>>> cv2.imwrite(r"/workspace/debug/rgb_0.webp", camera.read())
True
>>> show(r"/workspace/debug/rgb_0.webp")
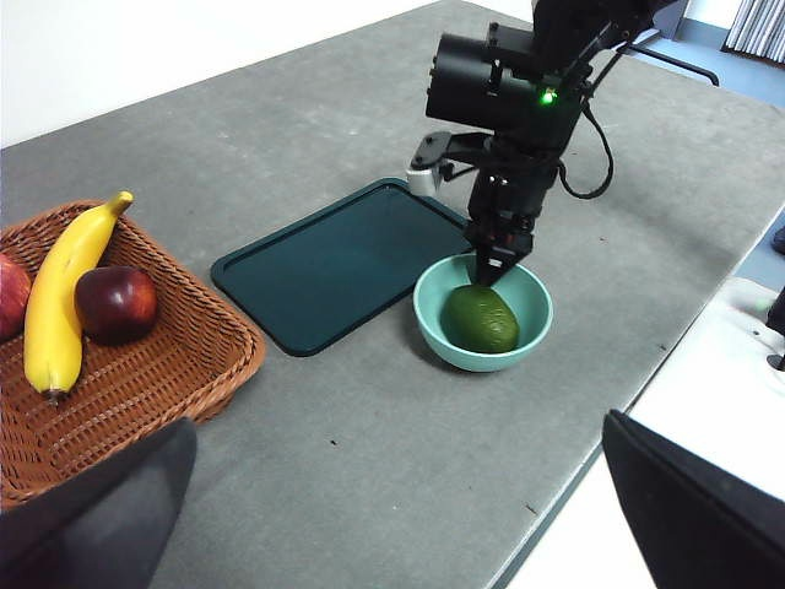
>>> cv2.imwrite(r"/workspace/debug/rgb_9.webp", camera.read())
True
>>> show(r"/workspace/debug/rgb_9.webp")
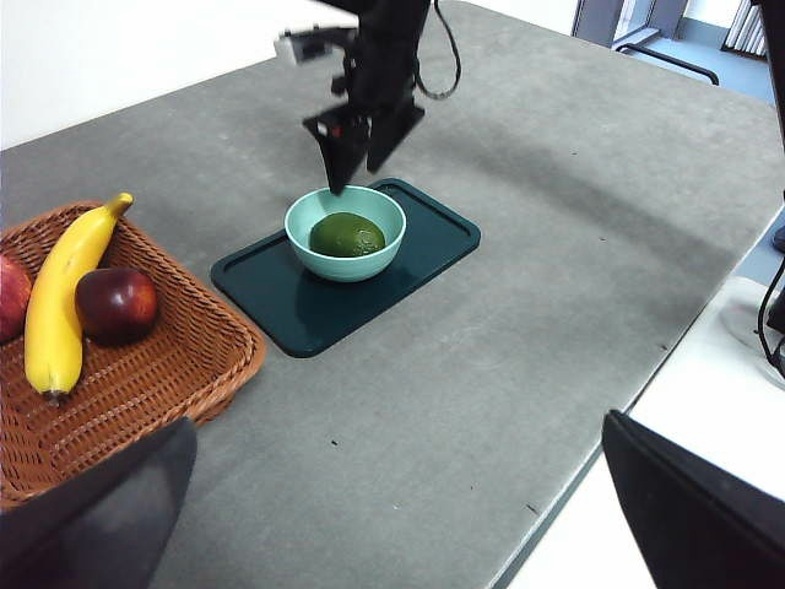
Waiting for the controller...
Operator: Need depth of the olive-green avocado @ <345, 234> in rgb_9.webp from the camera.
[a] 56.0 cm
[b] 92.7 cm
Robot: a
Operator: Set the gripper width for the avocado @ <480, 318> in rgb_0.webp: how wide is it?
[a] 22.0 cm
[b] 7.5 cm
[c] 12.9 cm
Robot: b
